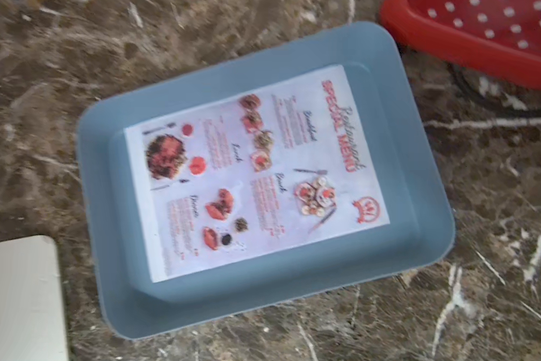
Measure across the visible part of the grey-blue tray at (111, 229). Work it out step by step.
Actual size ≈ 27.3 cm
Edges: (88, 227), (425, 134)
Size in the image = √((425 - 88)² + (227 - 134)²) = 350 px
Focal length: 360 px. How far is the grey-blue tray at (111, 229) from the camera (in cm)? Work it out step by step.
Depth = focal length · actual size / size in the image = 360 · 27.3 / 350 = 28.1 cm
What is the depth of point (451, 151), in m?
0.307
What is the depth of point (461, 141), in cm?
30.8
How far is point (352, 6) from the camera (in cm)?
33.8
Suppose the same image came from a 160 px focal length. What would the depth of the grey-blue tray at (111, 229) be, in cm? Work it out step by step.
Depth = focal length · actual size / size in the image = 160 · 27.3 / 350 = 12.5 cm
